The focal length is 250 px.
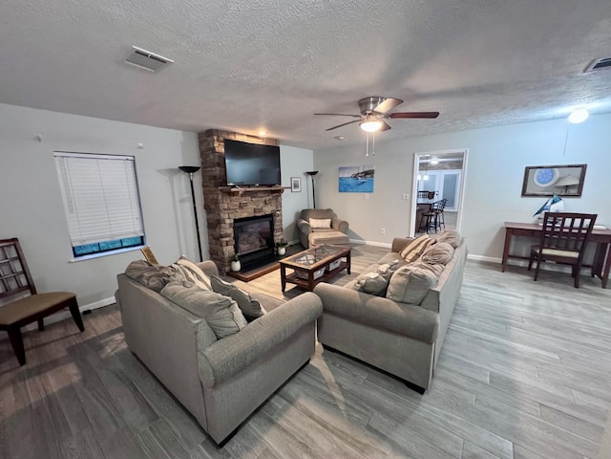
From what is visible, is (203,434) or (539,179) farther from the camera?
(539,179)

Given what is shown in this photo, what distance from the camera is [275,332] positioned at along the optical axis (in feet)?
5.00

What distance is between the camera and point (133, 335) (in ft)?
6.73

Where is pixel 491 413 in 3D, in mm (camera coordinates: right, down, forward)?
(1196, 1184, 1581)

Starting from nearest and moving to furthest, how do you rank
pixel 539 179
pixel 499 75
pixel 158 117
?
pixel 499 75
pixel 158 117
pixel 539 179

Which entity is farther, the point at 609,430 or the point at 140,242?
the point at 140,242

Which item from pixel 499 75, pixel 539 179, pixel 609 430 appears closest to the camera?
pixel 609 430

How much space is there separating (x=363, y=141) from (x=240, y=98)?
330cm

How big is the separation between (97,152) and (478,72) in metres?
4.07

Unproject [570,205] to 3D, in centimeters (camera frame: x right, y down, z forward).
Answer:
(405, -37, 375)

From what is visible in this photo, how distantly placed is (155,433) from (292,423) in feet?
2.73

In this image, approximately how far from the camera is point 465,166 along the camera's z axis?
175 inches

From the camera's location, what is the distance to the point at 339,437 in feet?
4.74

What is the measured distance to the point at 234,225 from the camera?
4172 millimetres

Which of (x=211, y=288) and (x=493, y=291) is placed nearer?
(x=211, y=288)

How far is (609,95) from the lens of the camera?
8.61 feet

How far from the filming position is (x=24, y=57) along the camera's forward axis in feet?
5.13

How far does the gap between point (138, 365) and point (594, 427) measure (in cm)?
319

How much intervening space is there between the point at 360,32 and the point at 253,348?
6.33ft

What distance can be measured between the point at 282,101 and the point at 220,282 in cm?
194

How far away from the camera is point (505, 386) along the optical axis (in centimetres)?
179

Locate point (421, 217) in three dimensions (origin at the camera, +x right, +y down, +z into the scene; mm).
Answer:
(3322, -342, 7027)

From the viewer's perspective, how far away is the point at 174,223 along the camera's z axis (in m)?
3.77
